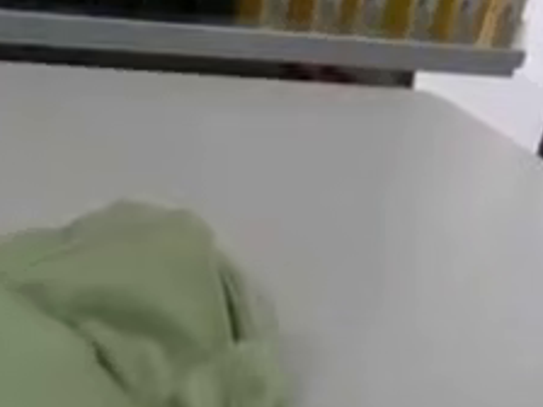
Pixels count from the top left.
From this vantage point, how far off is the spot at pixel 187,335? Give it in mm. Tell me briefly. 244 millimeters, roughly.
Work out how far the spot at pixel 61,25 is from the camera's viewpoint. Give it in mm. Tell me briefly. About 999 millimeters from the camera.
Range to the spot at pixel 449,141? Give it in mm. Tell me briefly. Estimated at 569 millimeters.
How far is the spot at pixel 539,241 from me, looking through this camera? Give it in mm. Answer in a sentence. The depth is 429 millimeters.
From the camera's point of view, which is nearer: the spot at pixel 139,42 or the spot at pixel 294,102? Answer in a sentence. It's the spot at pixel 294,102.
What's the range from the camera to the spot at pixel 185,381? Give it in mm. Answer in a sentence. The camera is 246 millimeters from the spot at pixel 185,381.
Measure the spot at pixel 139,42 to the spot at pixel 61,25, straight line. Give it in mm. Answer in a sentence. My estimate is 101 millimeters.
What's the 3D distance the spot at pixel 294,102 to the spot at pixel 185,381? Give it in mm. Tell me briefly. roughly 367 millimeters
